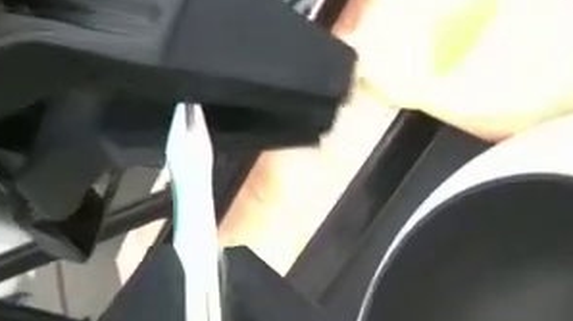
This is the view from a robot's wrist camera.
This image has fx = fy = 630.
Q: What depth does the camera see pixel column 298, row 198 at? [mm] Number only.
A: 502
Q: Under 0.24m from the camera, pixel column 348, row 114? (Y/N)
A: N
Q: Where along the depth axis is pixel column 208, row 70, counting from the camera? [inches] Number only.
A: 4.5
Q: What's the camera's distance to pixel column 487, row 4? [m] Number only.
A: 0.312
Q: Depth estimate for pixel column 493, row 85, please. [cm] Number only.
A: 32.9
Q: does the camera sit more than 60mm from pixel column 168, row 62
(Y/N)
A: Y
